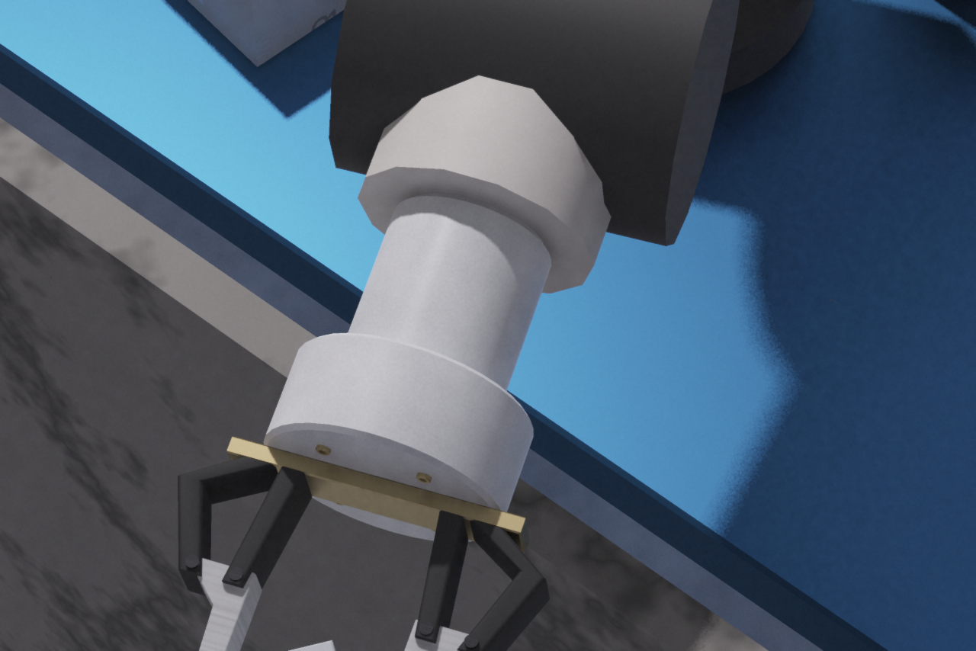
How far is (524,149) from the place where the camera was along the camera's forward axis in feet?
3.68

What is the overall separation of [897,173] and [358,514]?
38.6 centimetres

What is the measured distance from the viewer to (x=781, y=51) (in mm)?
1464

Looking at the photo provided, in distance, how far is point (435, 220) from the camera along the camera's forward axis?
3.690ft

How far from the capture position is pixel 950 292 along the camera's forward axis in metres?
1.41

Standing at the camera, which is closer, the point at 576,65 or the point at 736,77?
the point at 576,65

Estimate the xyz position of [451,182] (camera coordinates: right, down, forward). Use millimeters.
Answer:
(-12, -47, 1123)

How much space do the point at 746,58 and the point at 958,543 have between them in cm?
23.5

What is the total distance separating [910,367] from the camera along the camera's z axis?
138.7 centimetres

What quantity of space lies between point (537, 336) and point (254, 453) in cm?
29.9

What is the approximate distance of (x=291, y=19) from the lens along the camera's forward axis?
1463 millimetres

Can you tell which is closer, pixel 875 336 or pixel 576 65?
pixel 576 65

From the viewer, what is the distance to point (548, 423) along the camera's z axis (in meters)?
1.37

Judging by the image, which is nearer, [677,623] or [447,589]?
[447,589]

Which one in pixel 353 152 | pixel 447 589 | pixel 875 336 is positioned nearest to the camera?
pixel 447 589

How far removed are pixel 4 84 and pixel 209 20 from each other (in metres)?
0.10

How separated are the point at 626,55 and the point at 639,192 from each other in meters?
0.05

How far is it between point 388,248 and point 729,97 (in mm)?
365

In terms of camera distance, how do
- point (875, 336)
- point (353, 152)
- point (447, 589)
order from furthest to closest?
point (875, 336) > point (353, 152) > point (447, 589)

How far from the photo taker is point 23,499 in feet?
4.97

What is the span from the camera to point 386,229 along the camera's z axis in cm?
117.3

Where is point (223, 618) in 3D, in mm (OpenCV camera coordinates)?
(-84, 93, 1091)

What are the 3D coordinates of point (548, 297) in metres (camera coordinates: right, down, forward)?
(0.025, -0.011, 1.405)
